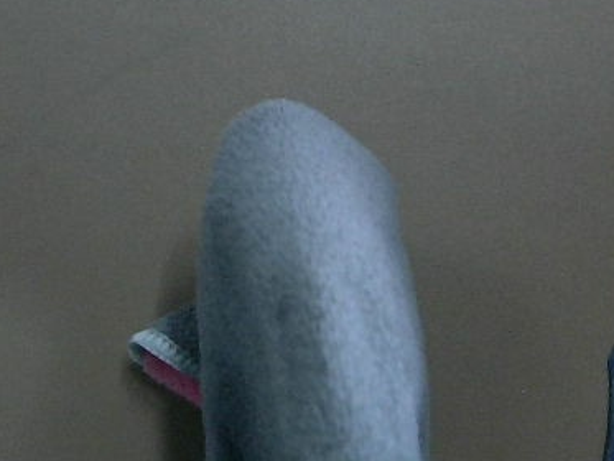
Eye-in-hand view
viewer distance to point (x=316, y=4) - 223 millimeters
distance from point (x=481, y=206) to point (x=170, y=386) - 107 millimeters
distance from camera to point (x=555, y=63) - 230 millimeters
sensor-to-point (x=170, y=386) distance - 224 millimeters
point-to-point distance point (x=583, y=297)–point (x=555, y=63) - 72 millimeters
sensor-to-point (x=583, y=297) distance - 238 millimeters
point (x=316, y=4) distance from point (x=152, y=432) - 136 millimeters
